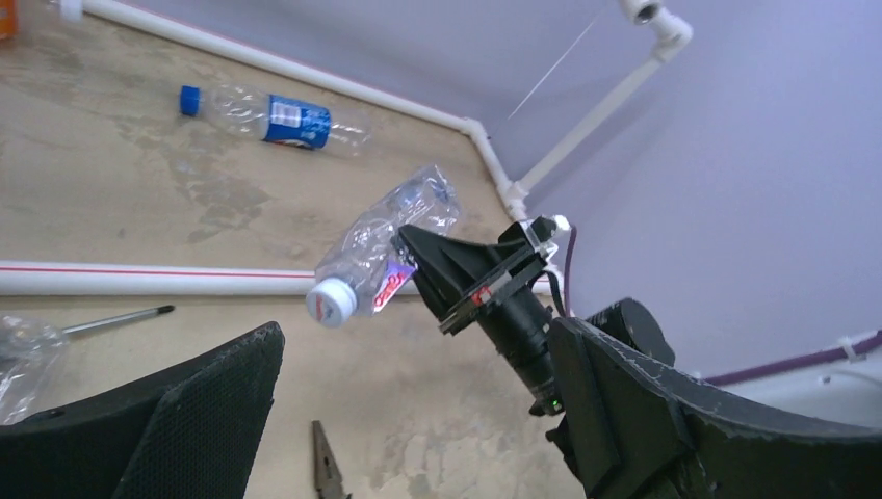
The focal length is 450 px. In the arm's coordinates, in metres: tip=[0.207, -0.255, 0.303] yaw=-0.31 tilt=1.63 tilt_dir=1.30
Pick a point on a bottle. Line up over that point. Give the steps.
Bottle: pixel (365, 269)
Going straight down, the gripper lands: below the image
Error right in the image ≈ 0.024 m
Error up in the image ≈ 0.141 m
Image right, in the arm's axes = (cos(yaw), sin(yaw)) = (cos(-0.31), sin(-0.31)) = (0.952, -0.305)
Image up, in the arm's axes = (-sin(yaw), cos(yaw)) = (0.305, 0.952)
Move = error right × image right + error up × image up = 0.024 × (0.952, -0.305) + 0.141 × (0.305, 0.952) = (0.066, 0.127) m
Goal = tip + move = (0.207, -0.255) + (0.066, 0.127) = (0.273, -0.128) m
Distance to move = √(0.066² + 0.127²) = 0.143 m
Already lined up (within 0.02 m)? 0.143 ≥ 0.02, so no
